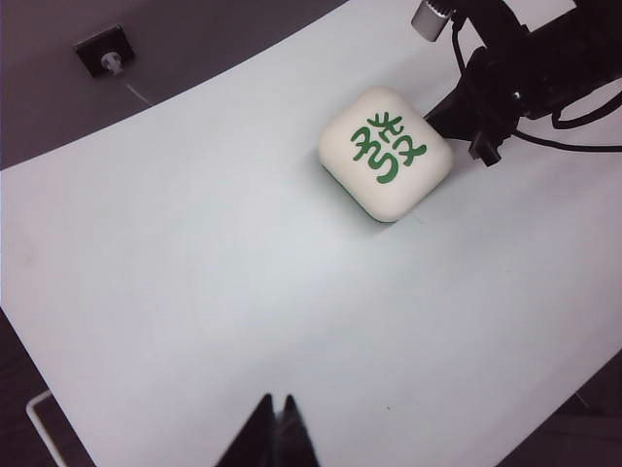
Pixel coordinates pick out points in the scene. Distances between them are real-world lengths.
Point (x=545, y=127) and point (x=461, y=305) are 0.211m apart.
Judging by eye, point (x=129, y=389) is 0.363m from the camera.
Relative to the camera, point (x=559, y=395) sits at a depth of 0.393m.
